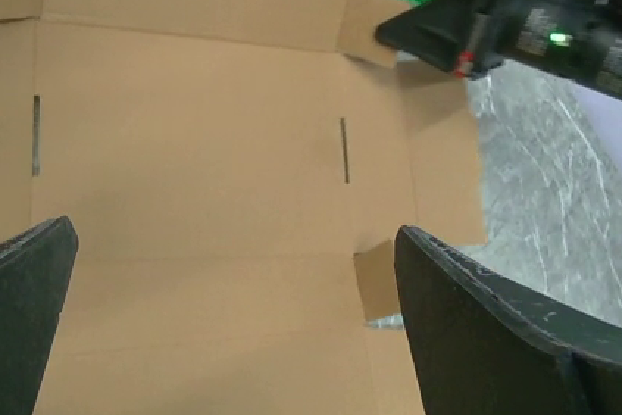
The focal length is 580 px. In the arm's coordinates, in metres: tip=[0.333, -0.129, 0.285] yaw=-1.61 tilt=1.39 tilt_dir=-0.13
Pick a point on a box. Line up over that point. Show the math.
Box: pixel (234, 147)
Where the gripper would land: (60, 373)
Offset right in the picture ≈ 0.106 m
Offset up in the picture ≈ 0.183 m
Picture right, in the arm's axes = (cos(yaw), sin(yaw)) = (cos(-1.61), sin(-1.61)) = (-0.039, -0.999)
Picture up, in the arm's axes = (-sin(yaw), cos(yaw)) = (0.999, -0.039)
Move = offset right × picture right + offset up × picture up = 0.106 × (-0.039, -0.999) + 0.183 × (0.999, -0.039) = (0.179, -0.113) m
Goal = tip + move = (0.333, -0.129) + (0.179, -0.113) = (0.512, -0.242) m
Distance to move = √(0.179² + (-0.113)²) = 0.212 m
Lined up already (within 0.02 m)? 0.212 ≥ 0.02, so no
